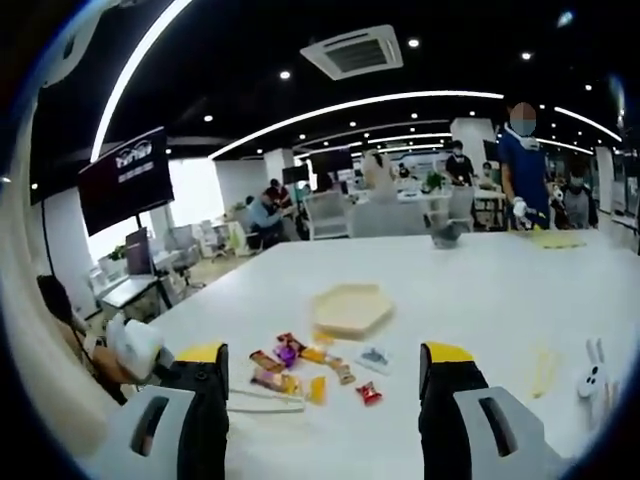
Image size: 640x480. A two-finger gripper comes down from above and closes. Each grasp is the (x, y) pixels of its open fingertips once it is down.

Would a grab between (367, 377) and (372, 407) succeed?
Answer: Yes

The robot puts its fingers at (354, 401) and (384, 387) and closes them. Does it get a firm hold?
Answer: Yes

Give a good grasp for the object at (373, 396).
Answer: [[365, 381], [376, 402]]

